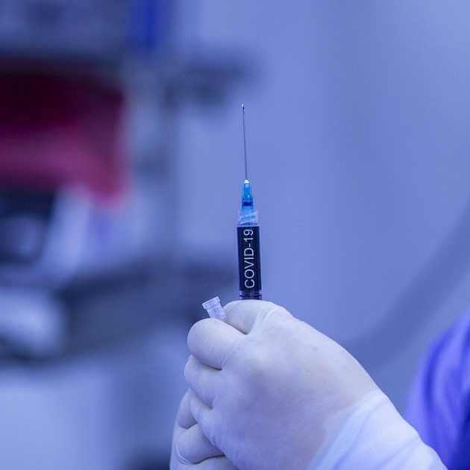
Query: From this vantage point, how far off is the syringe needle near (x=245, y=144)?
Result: 25.9in
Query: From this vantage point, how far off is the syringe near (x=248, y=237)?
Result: 25.9in
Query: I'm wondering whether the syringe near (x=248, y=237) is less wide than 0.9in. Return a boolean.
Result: true
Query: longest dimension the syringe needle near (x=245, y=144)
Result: 1.4in
